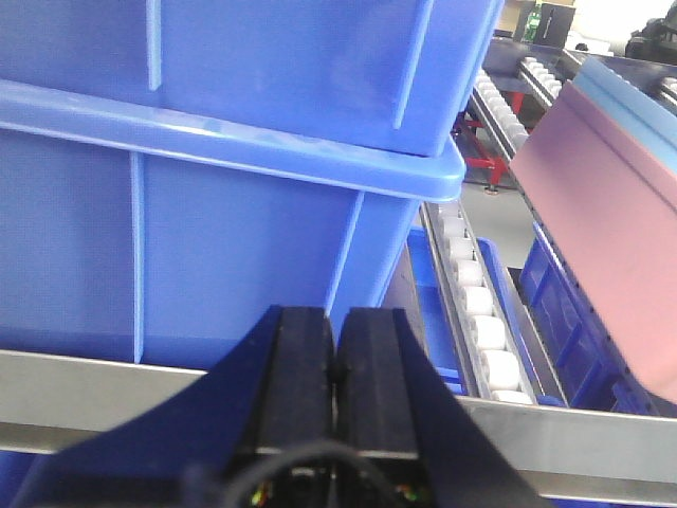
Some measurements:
* **the spot at pixel (295,271) distance from viewpoint (centimetres):** 29.1
* **the spot at pixel (98,87) distance from viewpoint (centimetres):** 22.8
* **the spot at pixel (329,77) distance from viewpoint (centimetres):** 23.1
* **the stacked dark blue crates at (212,160) distance from viewpoint (centimetres):** 23.3
* **the pink box at (603,232) distance from viewpoint (centimetres):** 45.6
* **the spot at pixel (286,367) distance from viewpoint (centimetres):** 9.5
